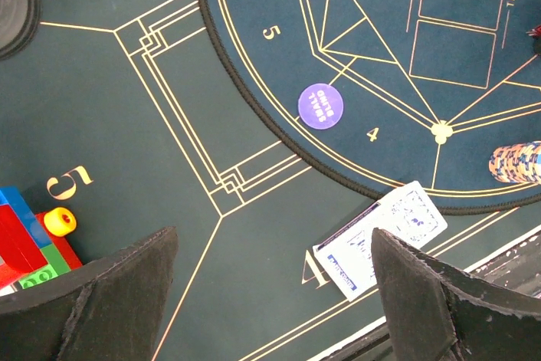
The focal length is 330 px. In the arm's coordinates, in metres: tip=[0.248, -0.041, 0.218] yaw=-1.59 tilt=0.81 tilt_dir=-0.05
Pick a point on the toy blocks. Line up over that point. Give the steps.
Toy blocks: pixel (8, 238)
Spot straight below the gripper: (274, 195)
Offset right in the picture ≈ -0.220 m
Offset up in the picture ≈ -0.031 m
Picture right, in the arm's axes = (cos(yaw), sin(yaw)) = (cos(-1.59), sin(-1.59)) = (-0.019, -1.000)
Picture up, in the arm's axes = (-sin(yaw), cos(yaw)) = (1.000, -0.019)
Move = offset right × picture right + offset up × picture up = -0.220 × (-0.019, -1.000) + (-0.031) × (1.000, -0.019) = (-0.027, 0.221) m
New position = tip + move = (0.248, -0.041) + (-0.027, 0.221) = (0.221, 0.180) m
Distance to move = √((-0.027)² + 0.221²) = 0.223 m
Lined up before the move (within 0.02 m)? 0.223 ≥ 0.02, so no
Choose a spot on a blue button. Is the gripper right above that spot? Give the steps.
Blue button: pixel (320, 106)
Spot straight below the gripper: (274, 195)
Offset right in the picture ≈ 0.047 m
Offset up in the picture ≈ 0.095 m
Picture right, in the arm's axes = (cos(yaw), sin(yaw)) = (cos(-1.59), sin(-1.59)) = (-0.019, -1.000)
Picture up, in the arm's axes = (-sin(yaw), cos(yaw)) = (1.000, -0.019)
Move = offset right × picture right + offset up × picture up = 0.047 × (-0.019, -1.000) + 0.095 × (1.000, -0.019) = (0.094, -0.049) m
New position = tip + move = (0.248, -0.041) + (0.094, -0.049) = (0.342, -0.090) m
Distance to move = √(0.094² + (-0.049)²) = 0.106 m
Lined up (within 0.02 m)? 0.106 ≥ 0.02, so no
